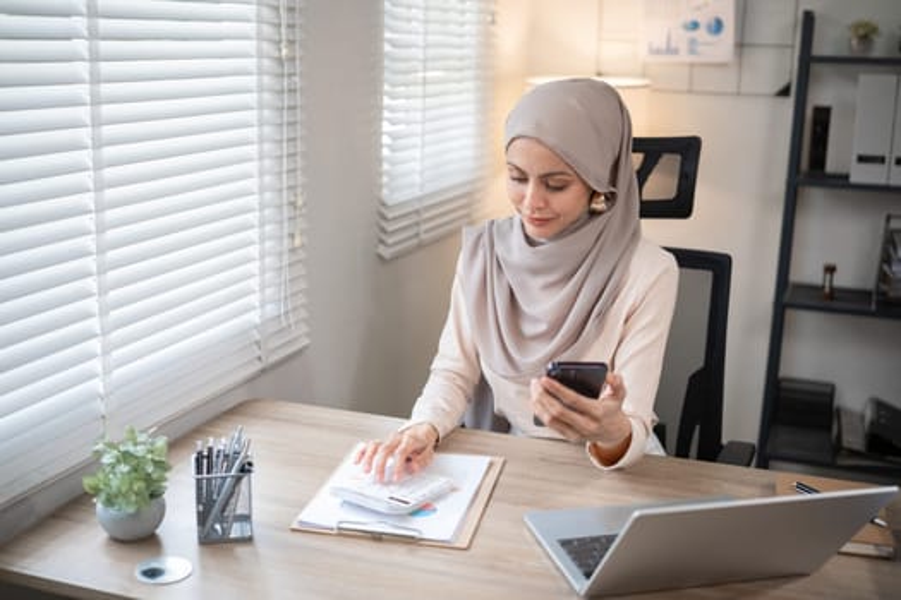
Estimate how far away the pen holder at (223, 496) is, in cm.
142.6
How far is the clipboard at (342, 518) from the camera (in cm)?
147.5
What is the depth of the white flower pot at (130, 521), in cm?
141.5
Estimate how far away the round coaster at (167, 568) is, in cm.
134.2
